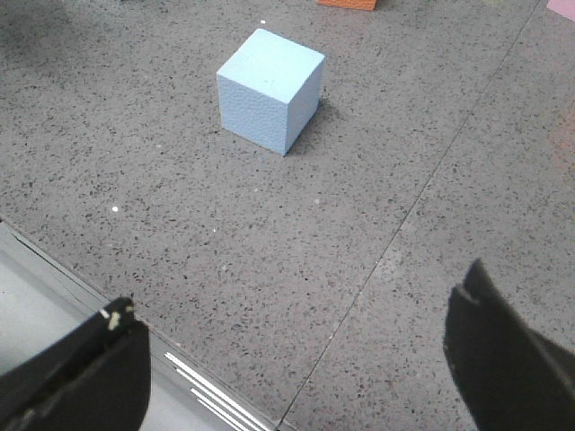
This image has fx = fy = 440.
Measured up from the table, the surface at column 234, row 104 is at four centimetres.
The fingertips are seventeen centimetres off the table.
